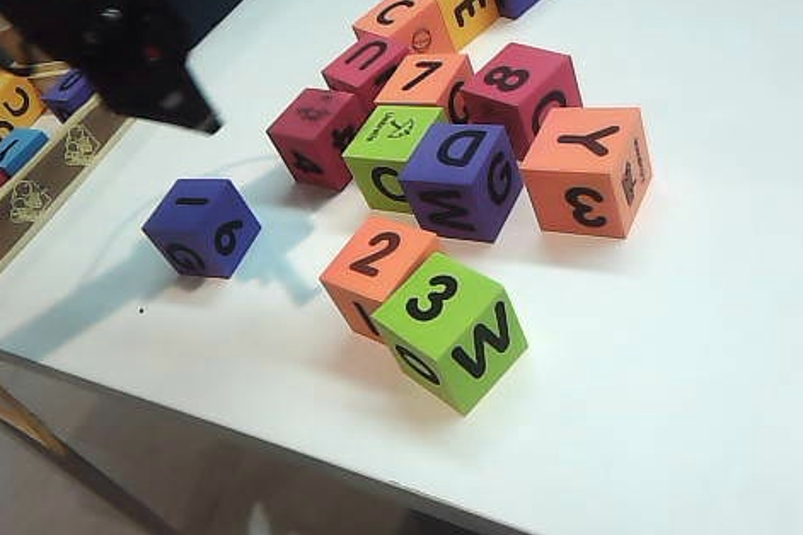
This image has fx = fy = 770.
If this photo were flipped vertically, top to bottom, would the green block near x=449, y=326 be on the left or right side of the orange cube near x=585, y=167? Left
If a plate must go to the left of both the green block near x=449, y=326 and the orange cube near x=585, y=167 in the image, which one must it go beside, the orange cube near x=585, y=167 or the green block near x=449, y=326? The green block
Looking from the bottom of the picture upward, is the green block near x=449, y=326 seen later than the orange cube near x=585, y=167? No
